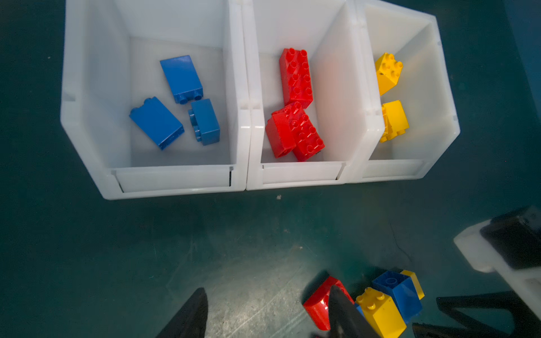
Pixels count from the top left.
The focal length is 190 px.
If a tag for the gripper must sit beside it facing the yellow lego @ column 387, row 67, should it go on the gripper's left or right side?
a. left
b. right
b. right
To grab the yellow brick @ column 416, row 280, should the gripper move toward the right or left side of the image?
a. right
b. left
a. right
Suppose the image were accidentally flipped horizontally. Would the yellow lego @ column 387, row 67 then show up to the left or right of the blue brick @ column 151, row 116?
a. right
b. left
b. left
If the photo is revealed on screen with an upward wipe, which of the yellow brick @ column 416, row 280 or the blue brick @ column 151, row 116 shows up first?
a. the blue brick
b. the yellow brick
b. the yellow brick
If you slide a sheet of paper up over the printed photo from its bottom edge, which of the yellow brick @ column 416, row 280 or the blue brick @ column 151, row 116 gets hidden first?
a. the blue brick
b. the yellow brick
b. the yellow brick
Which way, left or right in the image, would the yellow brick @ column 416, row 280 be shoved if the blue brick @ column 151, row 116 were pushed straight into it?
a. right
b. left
a. right
